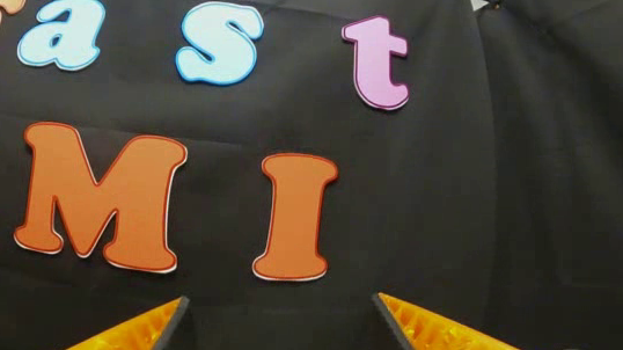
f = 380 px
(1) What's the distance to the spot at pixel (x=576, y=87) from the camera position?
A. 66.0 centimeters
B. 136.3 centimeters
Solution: A.
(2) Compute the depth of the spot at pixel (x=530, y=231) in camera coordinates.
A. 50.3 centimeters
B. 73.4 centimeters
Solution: B.
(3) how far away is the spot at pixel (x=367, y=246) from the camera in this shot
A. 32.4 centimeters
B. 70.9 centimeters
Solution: B.
